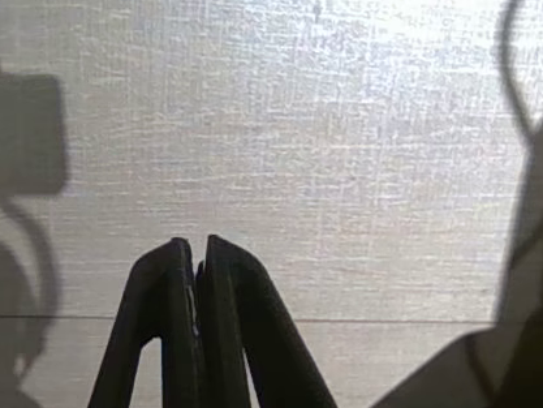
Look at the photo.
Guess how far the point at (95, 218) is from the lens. Maybe 43.1 cm.
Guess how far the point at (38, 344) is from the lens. Maybe 44.5 cm.
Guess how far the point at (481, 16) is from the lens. Maybe 43.2 cm.
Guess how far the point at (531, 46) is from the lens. Maybe 44.0 cm.
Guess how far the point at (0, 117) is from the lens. Maybe 40.8 cm.
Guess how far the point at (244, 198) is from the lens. Maybe 44.1 cm.
